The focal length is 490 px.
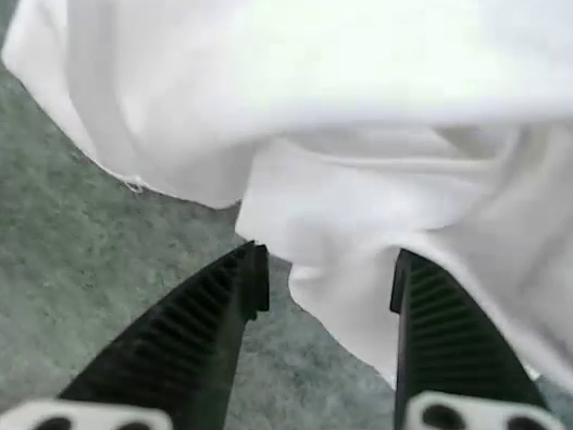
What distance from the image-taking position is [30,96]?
0.561 ft

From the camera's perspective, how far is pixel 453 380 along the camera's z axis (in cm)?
8.6

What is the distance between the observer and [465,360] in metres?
0.091

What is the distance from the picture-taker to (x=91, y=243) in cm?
19.6

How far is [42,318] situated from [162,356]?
0.150 metres

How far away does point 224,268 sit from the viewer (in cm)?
12.5

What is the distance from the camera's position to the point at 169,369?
0.092 metres

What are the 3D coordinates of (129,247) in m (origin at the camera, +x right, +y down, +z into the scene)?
(-0.061, 0.013, 0.196)

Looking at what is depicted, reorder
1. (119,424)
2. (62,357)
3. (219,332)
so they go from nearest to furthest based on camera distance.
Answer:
(119,424) < (219,332) < (62,357)

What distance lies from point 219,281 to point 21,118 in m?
0.107

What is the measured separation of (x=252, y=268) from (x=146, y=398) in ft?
0.161

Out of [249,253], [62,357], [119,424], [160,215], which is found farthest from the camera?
[62,357]

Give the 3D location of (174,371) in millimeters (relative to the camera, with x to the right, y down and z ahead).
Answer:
(-20, 28, 92)

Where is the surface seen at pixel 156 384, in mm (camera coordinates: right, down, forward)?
(-23, 29, 88)

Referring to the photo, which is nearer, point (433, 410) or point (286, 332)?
point (433, 410)

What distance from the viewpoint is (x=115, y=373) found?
8.9cm

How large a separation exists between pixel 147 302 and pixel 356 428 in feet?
0.379

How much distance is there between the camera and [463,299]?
0.109 meters

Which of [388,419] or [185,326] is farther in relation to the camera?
[388,419]

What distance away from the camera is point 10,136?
17.9 centimetres

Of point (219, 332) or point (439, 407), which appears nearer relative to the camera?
point (439, 407)

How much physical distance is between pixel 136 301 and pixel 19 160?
0.233 ft

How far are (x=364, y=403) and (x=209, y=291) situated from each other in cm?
14.2
